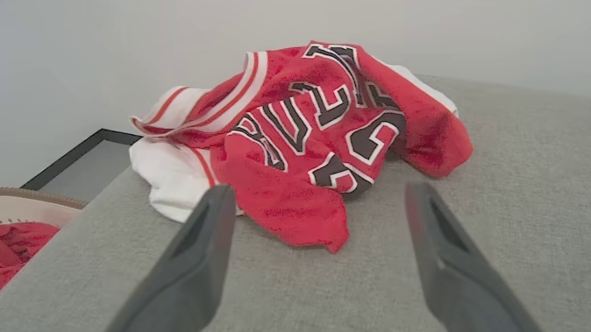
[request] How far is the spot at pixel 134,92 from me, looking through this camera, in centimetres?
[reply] 95.0 centimetres.
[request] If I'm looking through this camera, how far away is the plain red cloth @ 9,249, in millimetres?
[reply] 614 millimetres.
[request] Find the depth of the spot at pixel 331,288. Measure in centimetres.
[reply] 25.2 centimetres.
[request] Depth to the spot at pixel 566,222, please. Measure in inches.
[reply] 10.7 inches.
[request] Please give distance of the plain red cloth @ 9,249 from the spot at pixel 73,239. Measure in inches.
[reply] 15.2 inches.
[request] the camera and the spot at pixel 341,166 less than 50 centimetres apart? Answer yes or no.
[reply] Yes.
